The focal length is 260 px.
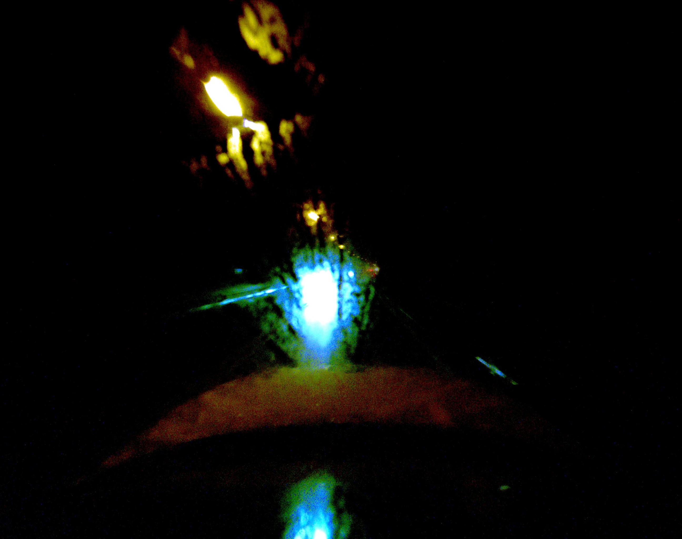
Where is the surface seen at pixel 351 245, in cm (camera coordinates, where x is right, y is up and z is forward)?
(97, 342, 4008)

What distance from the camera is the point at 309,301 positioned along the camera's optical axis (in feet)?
40.3

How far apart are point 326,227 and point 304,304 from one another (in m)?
10.8

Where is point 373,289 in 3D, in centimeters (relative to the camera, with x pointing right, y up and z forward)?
(217, -166, 2028)

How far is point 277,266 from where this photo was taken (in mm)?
24032

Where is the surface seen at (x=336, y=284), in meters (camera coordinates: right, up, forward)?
(-0.97, -1.64, 25.91)

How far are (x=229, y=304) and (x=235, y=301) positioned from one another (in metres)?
0.89

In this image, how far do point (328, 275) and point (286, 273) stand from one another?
467 centimetres

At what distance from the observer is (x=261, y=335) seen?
5.99 metres

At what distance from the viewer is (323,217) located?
679 inches

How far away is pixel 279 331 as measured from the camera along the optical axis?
6.54 m

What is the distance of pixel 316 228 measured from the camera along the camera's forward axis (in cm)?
2000

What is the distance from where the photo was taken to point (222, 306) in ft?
35.9

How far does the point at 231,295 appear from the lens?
14527 mm

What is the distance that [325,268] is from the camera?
83.1 ft

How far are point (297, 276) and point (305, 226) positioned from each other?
437 inches
